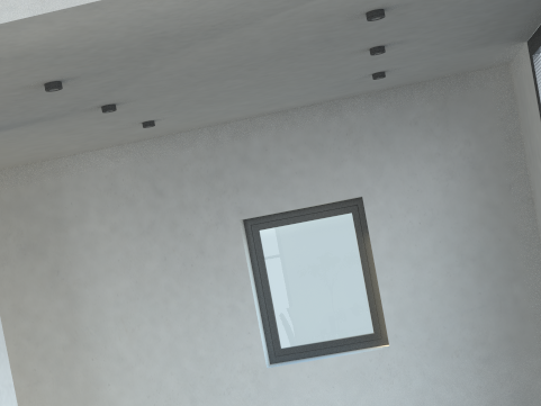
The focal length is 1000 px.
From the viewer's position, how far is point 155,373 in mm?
7303

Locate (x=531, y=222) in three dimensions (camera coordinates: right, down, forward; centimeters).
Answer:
(181, 14, 701)

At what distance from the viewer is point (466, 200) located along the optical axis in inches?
278

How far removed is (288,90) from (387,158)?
1197 mm

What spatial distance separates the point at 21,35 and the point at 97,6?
0.36 meters

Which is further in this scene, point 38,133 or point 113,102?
point 38,133

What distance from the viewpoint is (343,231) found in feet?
24.2

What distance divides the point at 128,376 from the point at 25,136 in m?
2.17

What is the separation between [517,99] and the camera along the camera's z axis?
6.90m

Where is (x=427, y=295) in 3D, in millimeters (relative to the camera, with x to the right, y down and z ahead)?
(1114, 656, 7086)

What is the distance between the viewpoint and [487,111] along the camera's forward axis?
7061 millimetres

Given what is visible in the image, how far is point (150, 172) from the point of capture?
7331 millimetres

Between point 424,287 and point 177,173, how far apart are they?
196 centimetres

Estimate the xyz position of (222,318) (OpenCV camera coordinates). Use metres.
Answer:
(-0.35, 0.85, 7.25)

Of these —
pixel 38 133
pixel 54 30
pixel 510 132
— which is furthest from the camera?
pixel 510 132

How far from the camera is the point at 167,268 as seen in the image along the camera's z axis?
7.30m

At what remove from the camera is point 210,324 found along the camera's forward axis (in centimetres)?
726

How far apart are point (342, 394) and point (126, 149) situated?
2385 millimetres

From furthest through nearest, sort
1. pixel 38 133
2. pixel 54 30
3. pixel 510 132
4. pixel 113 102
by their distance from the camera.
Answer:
pixel 510 132 → pixel 38 133 → pixel 113 102 → pixel 54 30

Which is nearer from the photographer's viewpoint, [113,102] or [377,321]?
[113,102]

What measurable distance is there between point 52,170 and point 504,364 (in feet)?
11.7

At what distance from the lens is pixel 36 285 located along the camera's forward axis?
292 inches

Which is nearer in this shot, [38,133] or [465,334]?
[38,133]
